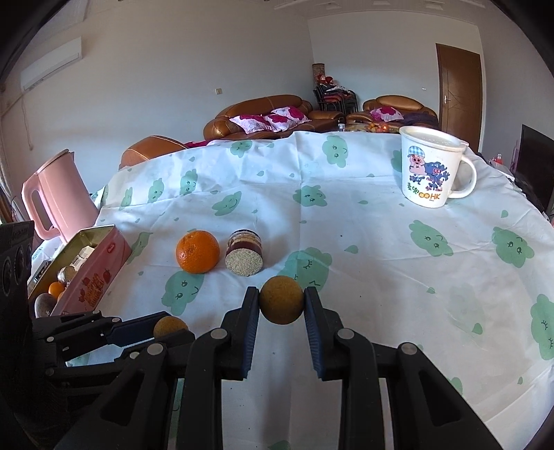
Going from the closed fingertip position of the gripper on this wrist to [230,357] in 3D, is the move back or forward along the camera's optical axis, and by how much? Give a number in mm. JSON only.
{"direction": "back", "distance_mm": 61}

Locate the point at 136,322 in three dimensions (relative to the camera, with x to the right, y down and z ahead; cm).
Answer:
(-10.6, 6.2, 12.3)

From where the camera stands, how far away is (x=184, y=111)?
2122 millimetres

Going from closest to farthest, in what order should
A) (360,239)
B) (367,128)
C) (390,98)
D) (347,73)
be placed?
(360,239), (367,128), (390,98), (347,73)

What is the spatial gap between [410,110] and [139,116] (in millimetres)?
3934

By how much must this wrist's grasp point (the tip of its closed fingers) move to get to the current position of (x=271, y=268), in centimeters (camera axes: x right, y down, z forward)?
(-0.8, -0.9, 6.6)

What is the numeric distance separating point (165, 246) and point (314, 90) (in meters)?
4.41

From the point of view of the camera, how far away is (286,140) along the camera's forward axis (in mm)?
354

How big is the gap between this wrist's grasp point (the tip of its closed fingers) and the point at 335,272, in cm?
6.8

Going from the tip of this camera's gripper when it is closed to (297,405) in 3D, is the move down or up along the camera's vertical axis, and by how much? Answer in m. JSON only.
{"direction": "down", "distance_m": 0.066}

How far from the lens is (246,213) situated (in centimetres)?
28.1

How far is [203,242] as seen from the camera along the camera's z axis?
0.20m

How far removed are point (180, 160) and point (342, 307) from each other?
0.42 metres

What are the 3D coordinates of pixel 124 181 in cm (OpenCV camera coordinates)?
(-39.1, -14.3, 41.6)

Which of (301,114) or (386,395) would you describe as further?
(301,114)

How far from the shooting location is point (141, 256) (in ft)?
0.79

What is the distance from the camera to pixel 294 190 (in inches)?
12.38

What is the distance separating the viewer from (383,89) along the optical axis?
289.1 cm

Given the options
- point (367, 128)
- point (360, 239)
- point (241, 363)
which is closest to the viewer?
point (241, 363)

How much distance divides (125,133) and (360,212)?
101.30 inches

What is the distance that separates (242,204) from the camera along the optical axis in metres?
0.30

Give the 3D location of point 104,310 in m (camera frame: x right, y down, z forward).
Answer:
(-0.204, 0.084, 0.175)

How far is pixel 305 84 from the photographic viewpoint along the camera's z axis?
3396 mm

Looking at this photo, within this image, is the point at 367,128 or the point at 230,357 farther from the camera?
the point at 367,128

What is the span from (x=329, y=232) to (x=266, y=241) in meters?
0.07

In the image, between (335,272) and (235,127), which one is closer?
(335,272)

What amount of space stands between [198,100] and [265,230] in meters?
2.83
